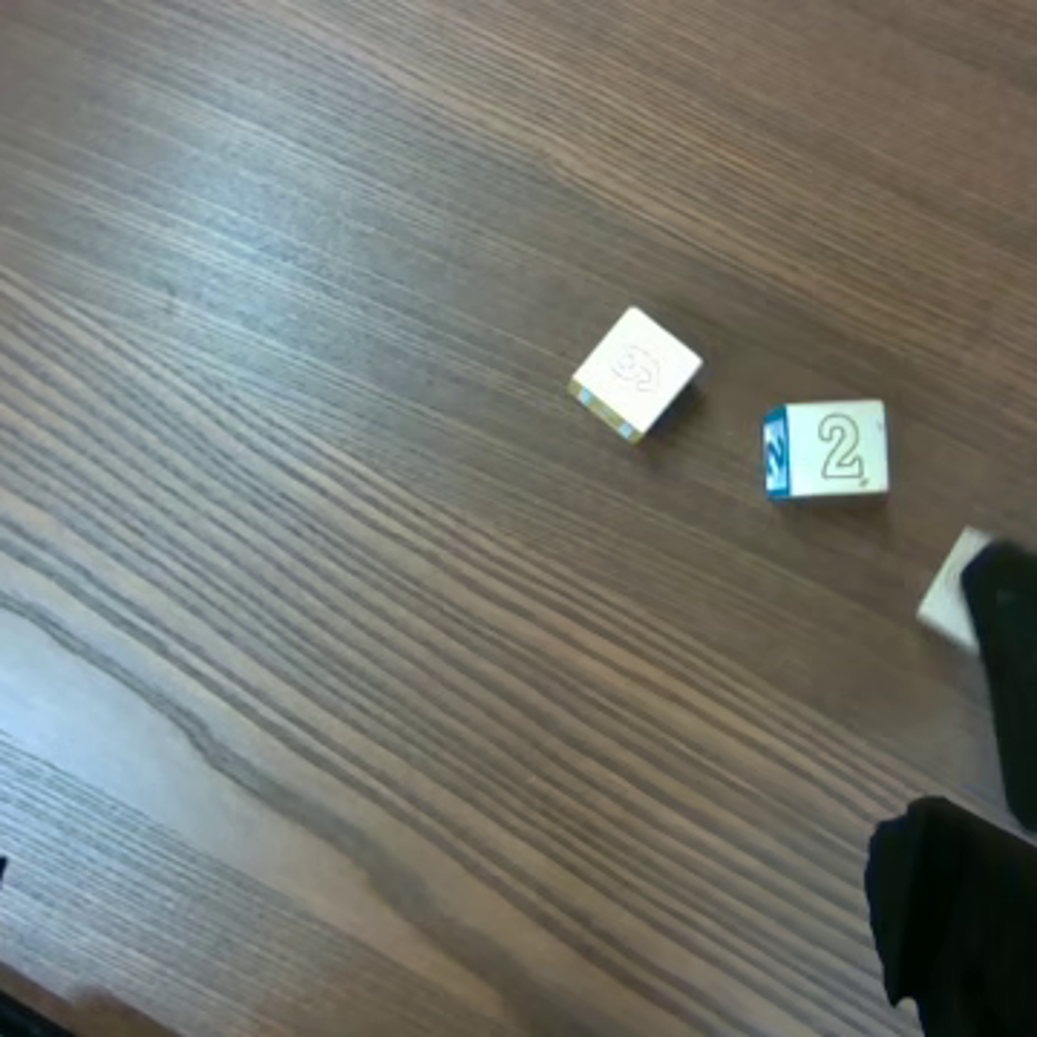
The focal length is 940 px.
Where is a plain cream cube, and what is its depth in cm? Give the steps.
Position in the image: (635, 373)
Opposite edges: (599, 415), (670, 332)
Span in pixels = sqrt((670 - 599)**2 + (415 - 332)**2) = 109 px
Actual span ~ 3.5 cm
Depth = focal length * actual span / span in pixels = 940 * 3.5 / 109 = 30.2 cm
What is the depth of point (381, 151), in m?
0.334
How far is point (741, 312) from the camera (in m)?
0.324
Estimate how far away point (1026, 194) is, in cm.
31.8
